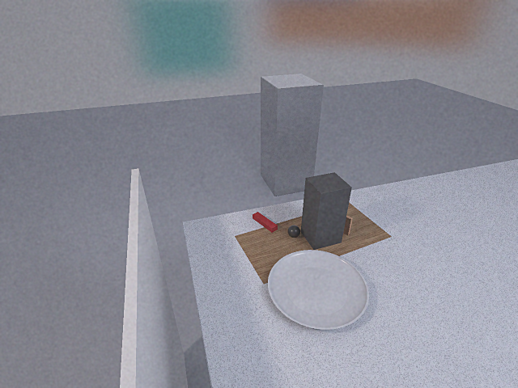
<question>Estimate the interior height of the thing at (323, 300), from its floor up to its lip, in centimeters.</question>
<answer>1.8 cm</answer>
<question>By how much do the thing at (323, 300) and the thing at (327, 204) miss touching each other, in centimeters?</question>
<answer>2.1 cm</answer>
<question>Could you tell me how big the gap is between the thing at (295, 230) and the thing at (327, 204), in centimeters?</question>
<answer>1.1 cm</answer>
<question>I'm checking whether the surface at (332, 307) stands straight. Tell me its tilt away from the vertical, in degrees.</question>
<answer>90°</answer>
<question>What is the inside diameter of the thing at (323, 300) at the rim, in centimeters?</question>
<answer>24.9 cm</answer>
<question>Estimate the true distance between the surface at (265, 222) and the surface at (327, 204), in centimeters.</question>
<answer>24.6 cm</answer>
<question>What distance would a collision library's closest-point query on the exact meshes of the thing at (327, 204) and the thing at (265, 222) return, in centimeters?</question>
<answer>7.6 cm</answer>
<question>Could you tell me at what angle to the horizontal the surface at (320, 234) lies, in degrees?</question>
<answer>90°</answer>
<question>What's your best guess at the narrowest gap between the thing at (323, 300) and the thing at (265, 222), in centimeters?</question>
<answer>12.6 cm</answer>
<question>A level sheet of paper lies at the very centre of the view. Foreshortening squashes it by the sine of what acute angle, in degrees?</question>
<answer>33°</answer>
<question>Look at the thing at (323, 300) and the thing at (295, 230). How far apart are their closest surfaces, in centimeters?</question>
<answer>6.9 cm</answer>
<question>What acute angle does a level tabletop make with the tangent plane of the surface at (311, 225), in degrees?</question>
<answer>90°</answer>
